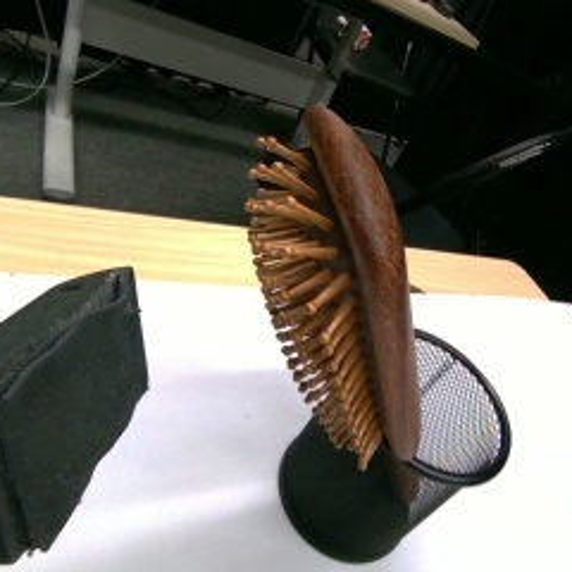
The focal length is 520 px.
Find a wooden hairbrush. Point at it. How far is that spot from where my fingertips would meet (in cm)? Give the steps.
Where the fingertips would meet: at (408, 295), depth ~ 11.2 cm
Wooden hairbrush: at (325, 229), depth ~ 13.8 cm
Ahead = object depth - fingertip depth = 13.8 - 11.2 = 2.6 cm
Right of the fingertips ~ -2.0 cm
Down from the fingertips ~ -1.7 cm
Straight-line distance = sqrt(ahead**2 + right**2 + down**2) = sqrt(2.6**2 + (-2.0)**2 + (-1.7)**2) = 3.7 cm
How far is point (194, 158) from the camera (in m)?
1.690
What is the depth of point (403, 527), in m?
0.259
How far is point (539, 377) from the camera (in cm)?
49.9
